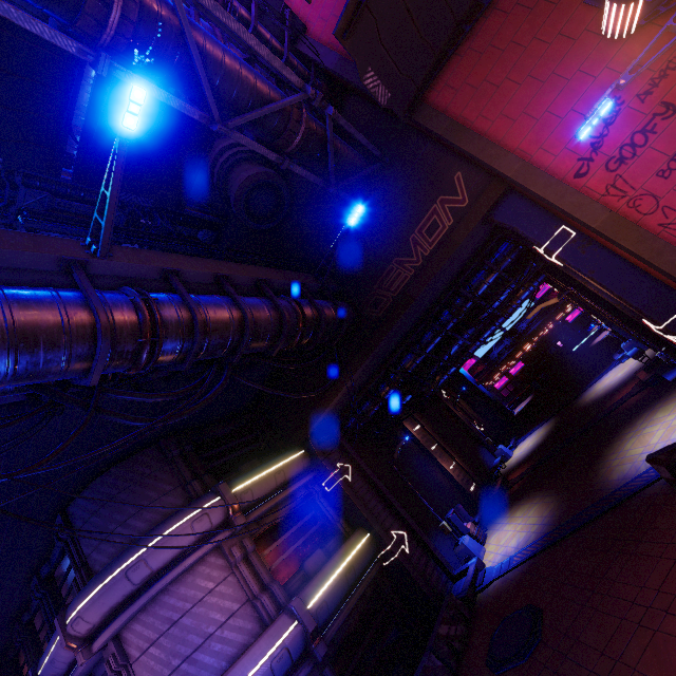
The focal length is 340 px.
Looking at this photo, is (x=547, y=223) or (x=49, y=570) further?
(x=49, y=570)

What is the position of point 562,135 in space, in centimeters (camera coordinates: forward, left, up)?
(863, -573, 517)

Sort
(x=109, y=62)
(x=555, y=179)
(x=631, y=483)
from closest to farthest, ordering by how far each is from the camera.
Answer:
(x=109, y=62), (x=555, y=179), (x=631, y=483)

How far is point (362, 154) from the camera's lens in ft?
46.4

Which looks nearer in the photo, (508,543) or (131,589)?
(131,589)

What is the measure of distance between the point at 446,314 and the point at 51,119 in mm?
15943

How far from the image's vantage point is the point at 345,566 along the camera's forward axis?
13164mm

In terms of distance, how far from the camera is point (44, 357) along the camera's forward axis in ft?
18.5

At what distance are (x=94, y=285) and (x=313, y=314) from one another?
633 cm

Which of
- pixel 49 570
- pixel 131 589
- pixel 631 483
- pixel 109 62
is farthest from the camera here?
pixel 49 570

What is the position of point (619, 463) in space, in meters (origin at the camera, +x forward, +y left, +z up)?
(12.99, -10.82, -4.81)

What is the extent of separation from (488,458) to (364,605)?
17.7 metres

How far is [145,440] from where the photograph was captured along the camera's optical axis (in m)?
13.6

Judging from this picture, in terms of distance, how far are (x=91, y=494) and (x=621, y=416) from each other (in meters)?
23.2

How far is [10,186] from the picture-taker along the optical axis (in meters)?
12.6

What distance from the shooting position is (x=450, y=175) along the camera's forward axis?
12.0 meters

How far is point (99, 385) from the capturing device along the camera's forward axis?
691 cm

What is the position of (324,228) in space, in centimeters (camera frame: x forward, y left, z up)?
(1537, 60, 497)

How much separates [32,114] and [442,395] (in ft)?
102

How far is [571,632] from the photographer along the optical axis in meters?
8.28

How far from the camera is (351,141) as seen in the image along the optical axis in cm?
1446

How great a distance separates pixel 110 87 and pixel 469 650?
20.7m

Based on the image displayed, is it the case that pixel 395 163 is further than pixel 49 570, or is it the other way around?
pixel 49 570
